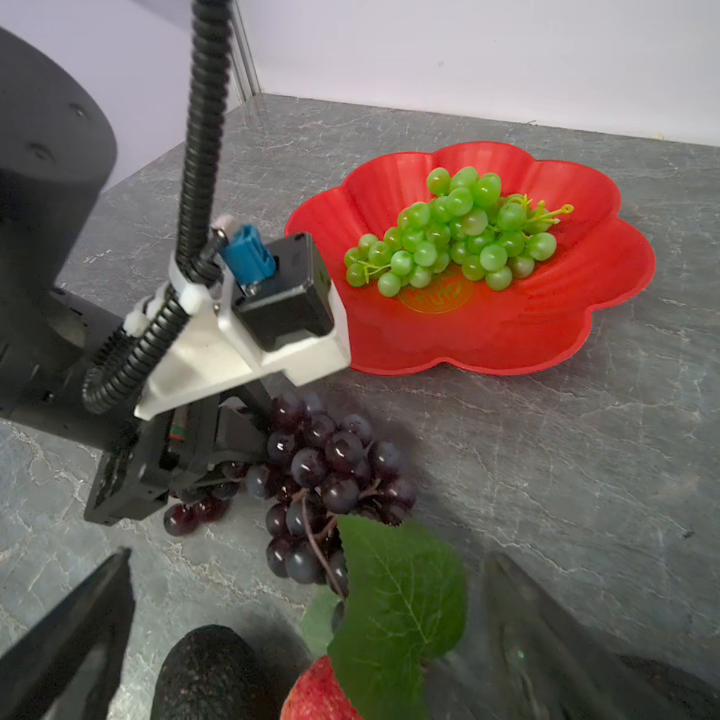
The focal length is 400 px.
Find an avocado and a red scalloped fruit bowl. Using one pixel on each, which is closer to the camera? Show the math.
Avocado: at (210, 672), depth ~ 16.9 cm
Red scalloped fruit bowl: at (597, 262), depth ~ 26.9 cm
Compare the depths: 16.9 < 26.9
Closer to the camera: avocado
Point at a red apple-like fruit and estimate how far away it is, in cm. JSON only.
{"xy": [315, 693], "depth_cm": 15.7}
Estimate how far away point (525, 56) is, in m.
0.438
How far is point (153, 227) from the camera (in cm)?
51.7
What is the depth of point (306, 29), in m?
0.613
